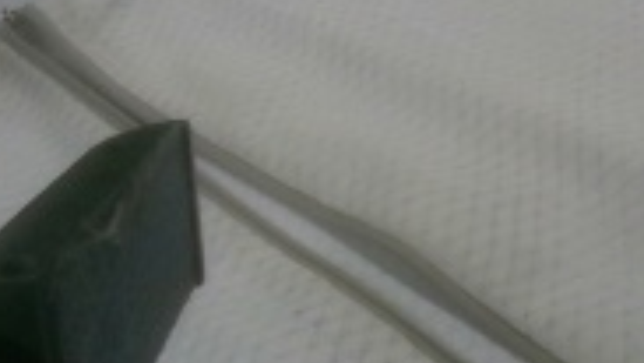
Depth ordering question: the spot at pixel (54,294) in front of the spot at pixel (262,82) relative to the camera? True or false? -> true
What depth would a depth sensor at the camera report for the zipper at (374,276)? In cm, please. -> about 21.6 cm
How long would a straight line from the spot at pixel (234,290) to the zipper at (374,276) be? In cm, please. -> about 4.0 cm
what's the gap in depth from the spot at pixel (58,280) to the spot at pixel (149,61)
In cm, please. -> about 22.6 cm
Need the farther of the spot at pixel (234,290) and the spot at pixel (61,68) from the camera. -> the spot at pixel (61,68)
